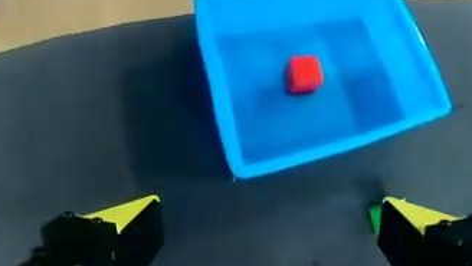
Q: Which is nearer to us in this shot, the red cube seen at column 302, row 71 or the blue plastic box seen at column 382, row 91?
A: the red cube
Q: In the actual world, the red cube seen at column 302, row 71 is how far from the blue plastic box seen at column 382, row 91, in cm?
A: approx. 11.3cm
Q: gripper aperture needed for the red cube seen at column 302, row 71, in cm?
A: approx. 3.5cm
